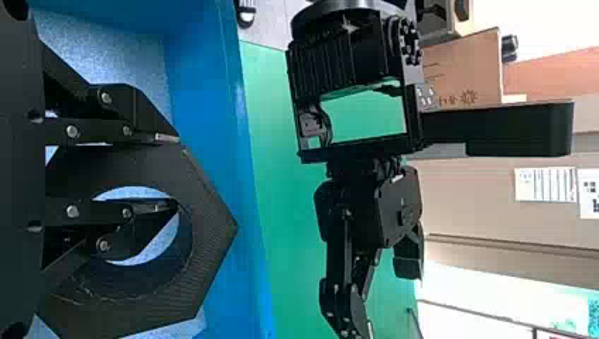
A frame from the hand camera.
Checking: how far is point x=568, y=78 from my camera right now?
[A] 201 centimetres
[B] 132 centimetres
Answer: [A] 201 centimetres
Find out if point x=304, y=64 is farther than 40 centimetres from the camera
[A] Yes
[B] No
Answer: [B] No
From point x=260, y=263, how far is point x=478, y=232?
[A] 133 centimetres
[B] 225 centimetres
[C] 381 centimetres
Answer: [B] 225 centimetres
